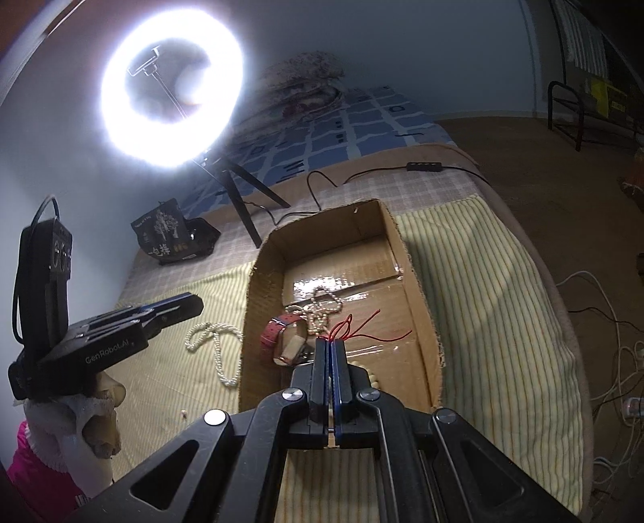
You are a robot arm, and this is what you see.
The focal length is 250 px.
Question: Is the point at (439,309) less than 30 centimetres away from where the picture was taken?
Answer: Yes.

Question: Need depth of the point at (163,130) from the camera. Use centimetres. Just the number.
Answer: 29.9

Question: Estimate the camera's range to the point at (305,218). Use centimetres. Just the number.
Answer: 32.0

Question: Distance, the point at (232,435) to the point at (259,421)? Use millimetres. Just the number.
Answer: 11

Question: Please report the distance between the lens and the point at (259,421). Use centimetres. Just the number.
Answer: 6.4

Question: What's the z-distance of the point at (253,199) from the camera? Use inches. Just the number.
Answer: 22.7

